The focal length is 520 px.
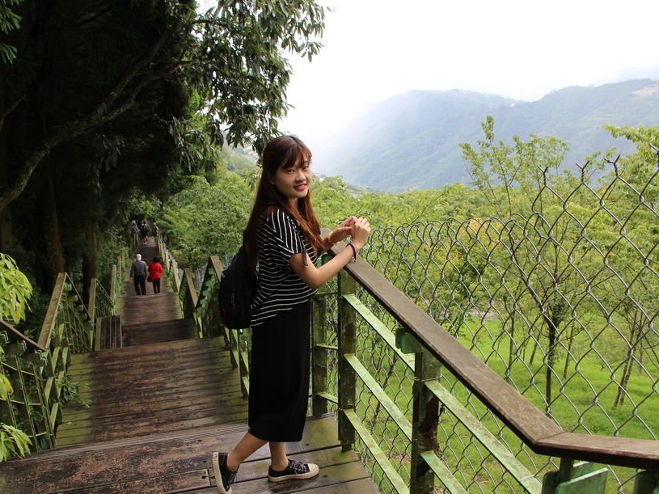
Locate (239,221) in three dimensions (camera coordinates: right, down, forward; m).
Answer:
(-2.99, -0.86, 17.36)

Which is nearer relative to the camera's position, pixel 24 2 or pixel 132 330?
pixel 24 2

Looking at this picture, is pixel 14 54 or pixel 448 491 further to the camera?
pixel 14 54

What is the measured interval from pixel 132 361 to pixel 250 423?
4637mm

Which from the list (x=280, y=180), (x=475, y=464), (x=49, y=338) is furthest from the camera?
(x=475, y=464)

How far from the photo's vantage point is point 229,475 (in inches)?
92.3

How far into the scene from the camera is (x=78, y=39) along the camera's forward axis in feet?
27.1

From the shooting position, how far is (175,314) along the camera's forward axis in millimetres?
14214

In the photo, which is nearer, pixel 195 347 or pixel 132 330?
pixel 195 347

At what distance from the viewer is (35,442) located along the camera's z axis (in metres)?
3.82

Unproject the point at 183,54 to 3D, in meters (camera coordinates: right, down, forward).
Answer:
(-2.17, -2.86, 7.77)

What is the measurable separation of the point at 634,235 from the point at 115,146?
25.2 ft

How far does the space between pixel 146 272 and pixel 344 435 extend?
16195 millimetres

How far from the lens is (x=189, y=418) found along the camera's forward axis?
4857 millimetres

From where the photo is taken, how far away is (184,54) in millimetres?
7917

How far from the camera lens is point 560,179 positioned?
13.0 metres

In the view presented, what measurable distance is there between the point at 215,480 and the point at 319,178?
41.4ft

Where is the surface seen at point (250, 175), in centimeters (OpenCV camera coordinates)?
(-244, -219, 1604)

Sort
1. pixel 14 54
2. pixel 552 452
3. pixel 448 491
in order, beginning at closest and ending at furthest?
1. pixel 552 452
2. pixel 448 491
3. pixel 14 54

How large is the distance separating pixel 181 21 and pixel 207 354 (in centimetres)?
452

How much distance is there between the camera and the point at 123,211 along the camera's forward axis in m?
16.8

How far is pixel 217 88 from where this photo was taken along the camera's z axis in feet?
24.1

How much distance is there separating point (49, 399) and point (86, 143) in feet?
18.8
